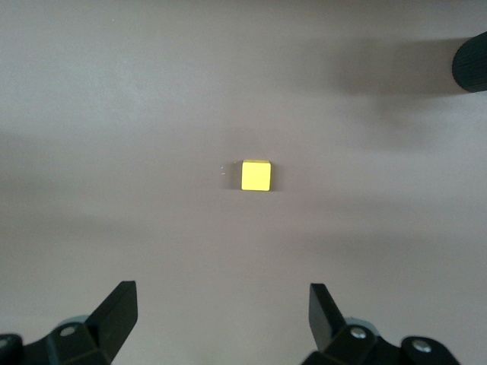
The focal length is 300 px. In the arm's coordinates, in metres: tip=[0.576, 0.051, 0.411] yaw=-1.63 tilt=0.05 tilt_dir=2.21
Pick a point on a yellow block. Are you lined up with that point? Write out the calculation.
Yellow block: at (256, 170)
Going straight down, the gripper lands at: (244, 187)
Error right in the image ≈ 0.020 m
Error up in the image ≈ 0.029 m
Image right, in the arm's axes = (cos(yaw), sin(yaw)) = (cos(-1.63), sin(-1.63)) = (-0.059, -0.998)
Image up, in the arm's axes = (-sin(yaw), cos(yaw)) = (0.998, -0.059)
Move = error right · image right + error up · image up = 0.020 · (-0.059, -0.998) + 0.029 · (0.998, -0.059) = (0.028, -0.022) m
New position = tip + move = (0.576, 0.051) + (0.028, -0.022) = (0.604, 0.029) m
Length of the move = √(0.028² + (-0.022)²) = 0.036 m
Lined up (within 0.02 m)? 0.036 ≥ 0.02, so no
